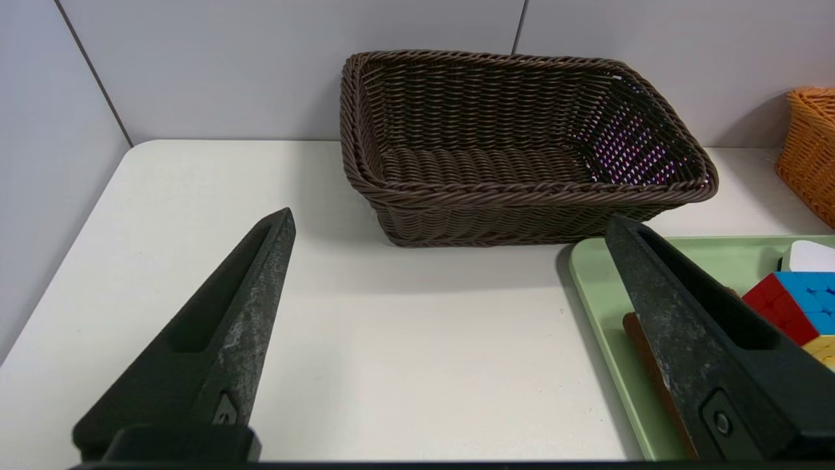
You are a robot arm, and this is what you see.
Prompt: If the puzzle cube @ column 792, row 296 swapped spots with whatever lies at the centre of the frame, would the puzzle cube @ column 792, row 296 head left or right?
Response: left

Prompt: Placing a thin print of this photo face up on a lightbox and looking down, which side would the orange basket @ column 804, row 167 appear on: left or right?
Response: right

